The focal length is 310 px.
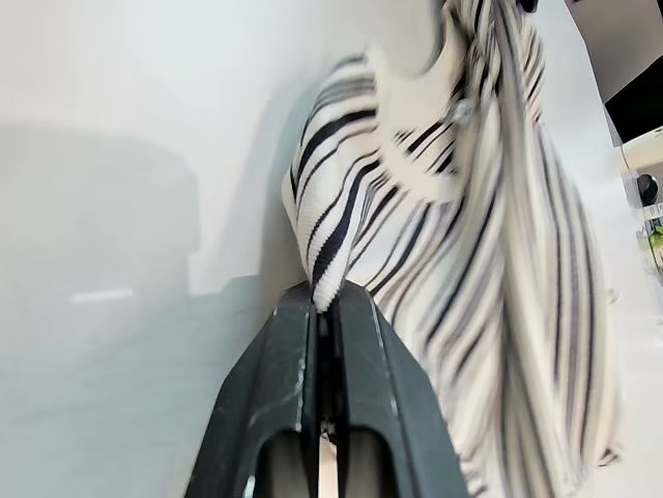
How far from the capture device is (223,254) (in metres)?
0.10

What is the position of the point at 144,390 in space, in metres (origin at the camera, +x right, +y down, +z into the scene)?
(-0.048, 0.032, 0.081)

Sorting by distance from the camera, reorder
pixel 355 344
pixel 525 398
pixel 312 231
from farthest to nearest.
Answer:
pixel 525 398, pixel 312 231, pixel 355 344

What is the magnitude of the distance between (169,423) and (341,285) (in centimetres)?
5.7

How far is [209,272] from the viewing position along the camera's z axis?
0.09 metres

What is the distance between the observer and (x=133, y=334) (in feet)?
0.27

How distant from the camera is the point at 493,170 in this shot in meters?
0.17

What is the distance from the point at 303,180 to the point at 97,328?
2.65 inches

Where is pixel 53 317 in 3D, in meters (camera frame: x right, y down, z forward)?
(-0.065, 0.012, 0.073)

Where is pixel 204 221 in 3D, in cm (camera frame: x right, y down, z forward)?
(-3.8, -1.4, 9.4)

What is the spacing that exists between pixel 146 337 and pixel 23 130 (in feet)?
0.19

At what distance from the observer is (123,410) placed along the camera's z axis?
78mm

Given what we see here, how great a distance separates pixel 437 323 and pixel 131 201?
0.12 m

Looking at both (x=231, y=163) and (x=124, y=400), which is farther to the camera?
(x=231, y=163)

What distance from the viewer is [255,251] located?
0.323 ft

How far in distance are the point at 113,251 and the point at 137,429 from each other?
4.5cm

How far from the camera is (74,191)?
7.8 centimetres

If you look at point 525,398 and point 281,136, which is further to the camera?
point 525,398

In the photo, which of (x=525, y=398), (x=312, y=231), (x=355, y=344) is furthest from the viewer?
(x=525, y=398)

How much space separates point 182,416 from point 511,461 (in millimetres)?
144

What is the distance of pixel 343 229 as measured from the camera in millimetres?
94

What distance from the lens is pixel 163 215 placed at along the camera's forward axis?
8.9 cm

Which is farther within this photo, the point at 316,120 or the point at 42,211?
the point at 316,120
